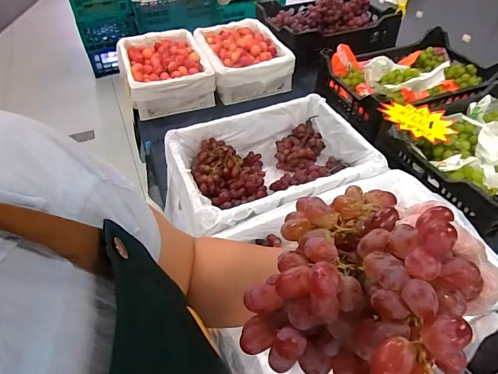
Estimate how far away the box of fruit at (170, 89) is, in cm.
129.1
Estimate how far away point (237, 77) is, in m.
1.268
